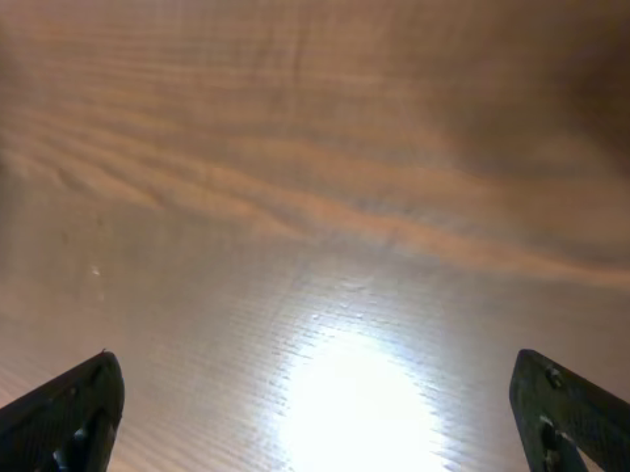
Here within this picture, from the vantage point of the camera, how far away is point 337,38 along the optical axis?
214 millimetres

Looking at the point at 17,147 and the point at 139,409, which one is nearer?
the point at 139,409

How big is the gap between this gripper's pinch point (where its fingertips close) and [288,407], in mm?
152

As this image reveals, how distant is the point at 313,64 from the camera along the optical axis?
220mm

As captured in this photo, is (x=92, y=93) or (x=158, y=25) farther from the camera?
(x=92, y=93)

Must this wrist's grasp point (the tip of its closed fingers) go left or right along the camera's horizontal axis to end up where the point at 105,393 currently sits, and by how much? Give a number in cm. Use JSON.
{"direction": "left", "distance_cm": 4.2}

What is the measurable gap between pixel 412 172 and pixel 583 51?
82 millimetres

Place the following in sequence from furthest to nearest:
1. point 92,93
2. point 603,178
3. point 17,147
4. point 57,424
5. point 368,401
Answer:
point 17,147 > point 92,93 > point 368,401 > point 603,178 > point 57,424

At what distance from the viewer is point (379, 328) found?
21.0cm

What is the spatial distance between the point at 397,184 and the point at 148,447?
0.235 metres

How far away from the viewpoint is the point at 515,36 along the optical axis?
0.180m

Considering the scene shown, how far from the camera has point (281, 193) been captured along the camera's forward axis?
0.231 meters

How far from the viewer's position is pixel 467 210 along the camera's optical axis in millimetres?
191

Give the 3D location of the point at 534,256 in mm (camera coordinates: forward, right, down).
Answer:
(181, 93, 9)

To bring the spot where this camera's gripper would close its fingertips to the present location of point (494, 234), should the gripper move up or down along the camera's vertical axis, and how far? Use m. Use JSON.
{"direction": "up", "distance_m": 0.035}

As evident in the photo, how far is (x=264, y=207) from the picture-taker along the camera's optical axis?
235mm

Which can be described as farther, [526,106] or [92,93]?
[92,93]

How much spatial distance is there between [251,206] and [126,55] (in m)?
0.139

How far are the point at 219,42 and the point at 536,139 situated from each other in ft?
0.580

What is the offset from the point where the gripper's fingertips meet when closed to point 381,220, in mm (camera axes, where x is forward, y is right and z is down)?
(113, 34, -42)

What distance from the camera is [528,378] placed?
8.9cm

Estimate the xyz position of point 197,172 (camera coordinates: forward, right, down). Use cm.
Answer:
(25.4, -7.0, -3.8)

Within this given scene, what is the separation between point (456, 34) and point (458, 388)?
0.529 feet

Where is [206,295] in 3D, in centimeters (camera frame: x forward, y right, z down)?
(25.5, -6.5, 3.6)

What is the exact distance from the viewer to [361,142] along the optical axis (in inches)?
8.30

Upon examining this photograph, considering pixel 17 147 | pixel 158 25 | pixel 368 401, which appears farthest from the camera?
pixel 17 147

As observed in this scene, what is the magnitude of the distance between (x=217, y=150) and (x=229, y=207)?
0.114ft
